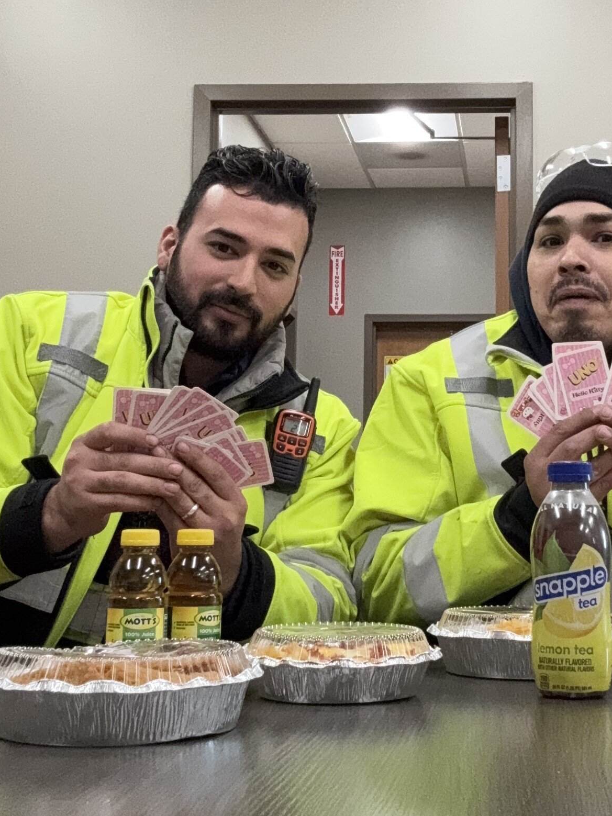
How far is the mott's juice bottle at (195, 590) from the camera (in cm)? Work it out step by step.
Edges: (195, 529), (195, 638)
True span ≈ 13.1 cm
Span in pixels = 638 - 529 = 109 px
Focal length ≈ 1020 px
Depth = focal length × true span / span in pixels = 1020 × 13.1 / 109 = 122.6 cm
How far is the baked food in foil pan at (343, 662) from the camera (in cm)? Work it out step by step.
Edges: (248, 654), (441, 654)
True span ≈ 20.2 cm
Span in pixels = 441 - 248 = 193 px
Depth = focal length × true span / span in pixels = 1020 × 20.2 / 193 = 106.8 cm
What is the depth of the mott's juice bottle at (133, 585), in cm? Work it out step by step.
Edges: (141, 529), (135, 641)
True span ≈ 12.9 cm
Span in pixels = √((141 - 135)² + (641 - 529)²) = 112 px
Depth = focal length × true span / span in pixels = 1020 × 12.9 / 112 = 117.5 cm
